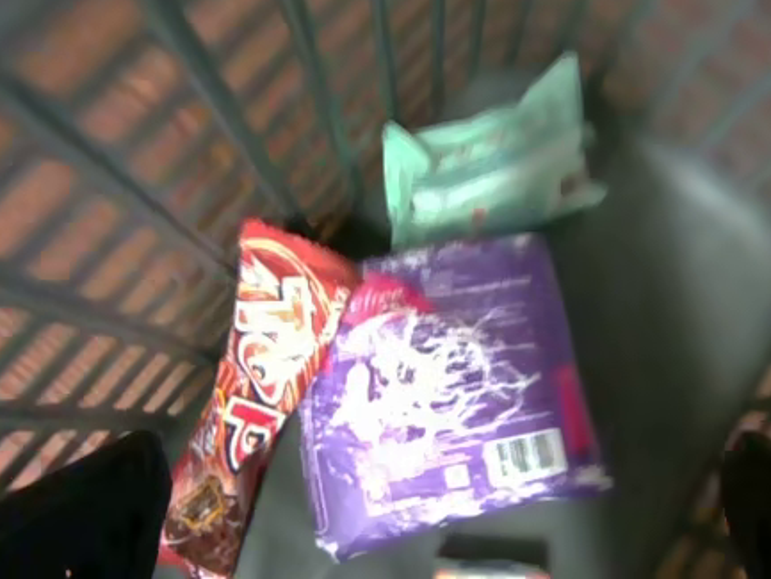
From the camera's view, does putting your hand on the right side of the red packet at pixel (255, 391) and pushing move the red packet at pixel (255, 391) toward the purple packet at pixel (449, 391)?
No.
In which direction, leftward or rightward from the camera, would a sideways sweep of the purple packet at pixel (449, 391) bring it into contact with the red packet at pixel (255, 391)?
Leftward.
